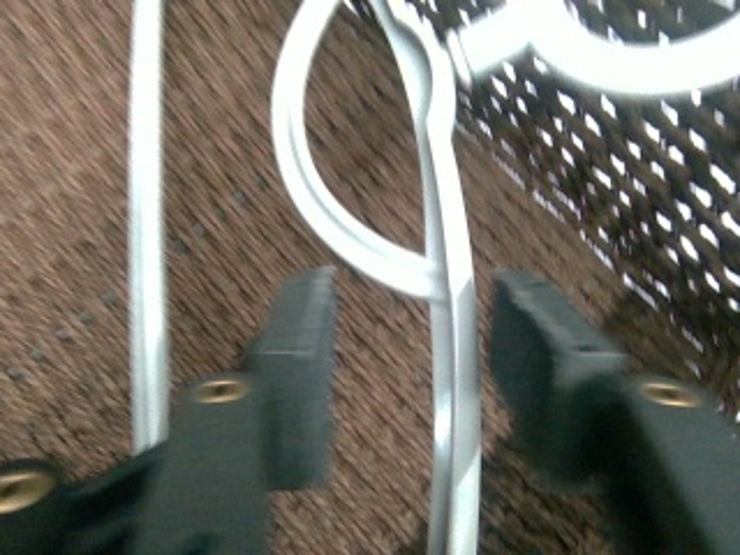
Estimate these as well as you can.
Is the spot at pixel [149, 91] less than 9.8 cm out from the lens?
Nope.
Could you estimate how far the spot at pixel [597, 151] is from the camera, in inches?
Estimated at 7.4 in.
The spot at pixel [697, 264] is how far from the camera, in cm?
It's about 18.8 cm away.
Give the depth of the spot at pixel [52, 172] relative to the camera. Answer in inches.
About 8.0 in from the camera.
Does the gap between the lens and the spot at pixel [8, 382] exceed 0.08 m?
Yep.
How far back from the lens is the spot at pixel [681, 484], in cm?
Depth: 5.2 cm.
